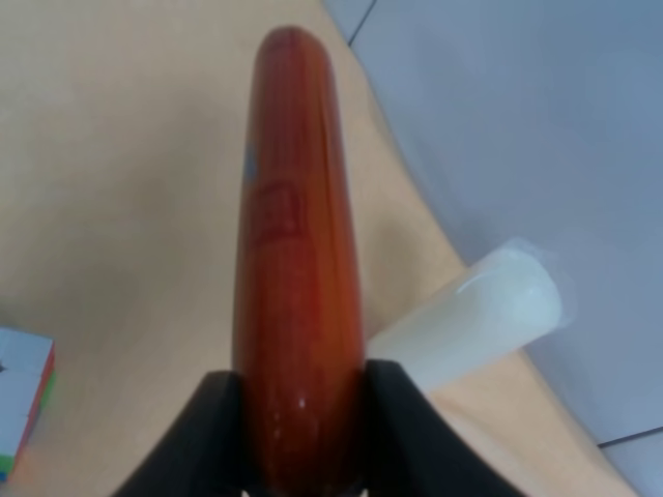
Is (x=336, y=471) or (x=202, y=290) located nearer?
(x=336, y=471)

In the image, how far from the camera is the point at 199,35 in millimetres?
456

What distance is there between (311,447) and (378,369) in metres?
0.018

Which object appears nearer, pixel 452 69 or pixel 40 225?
pixel 40 225

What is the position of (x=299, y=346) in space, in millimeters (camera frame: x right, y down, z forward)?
(-6, 14, 109)

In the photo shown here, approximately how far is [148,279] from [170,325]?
0.098 feet

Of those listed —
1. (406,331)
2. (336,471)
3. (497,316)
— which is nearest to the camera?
(336,471)

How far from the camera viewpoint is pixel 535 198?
1.391ft

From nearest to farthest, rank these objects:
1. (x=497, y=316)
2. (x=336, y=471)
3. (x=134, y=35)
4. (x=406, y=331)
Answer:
1. (x=336, y=471)
2. (x=497, y=316)
3. (x=406, y=331)
4. (x=134, y=35)

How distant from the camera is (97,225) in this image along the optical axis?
14.49 inches

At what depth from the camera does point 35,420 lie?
1.013 ft

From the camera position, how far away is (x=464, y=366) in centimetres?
31.2

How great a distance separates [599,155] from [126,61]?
302 millimetres

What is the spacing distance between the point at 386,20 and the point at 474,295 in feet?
0.898

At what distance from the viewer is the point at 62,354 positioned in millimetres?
335

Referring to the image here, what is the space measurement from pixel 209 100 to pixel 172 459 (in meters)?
0.384

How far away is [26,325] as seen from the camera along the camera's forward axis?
1.085 ft

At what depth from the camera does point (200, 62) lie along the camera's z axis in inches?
17.58

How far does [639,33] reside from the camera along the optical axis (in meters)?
0.331

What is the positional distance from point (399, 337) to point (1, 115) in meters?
0.257

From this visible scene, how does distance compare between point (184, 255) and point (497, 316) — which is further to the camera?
point (184, 255)

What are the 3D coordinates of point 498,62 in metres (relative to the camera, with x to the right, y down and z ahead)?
(0.102, -0.127, 0.407)

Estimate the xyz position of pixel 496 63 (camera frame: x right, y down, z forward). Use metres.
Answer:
(0.101, -0.126, 0.408)
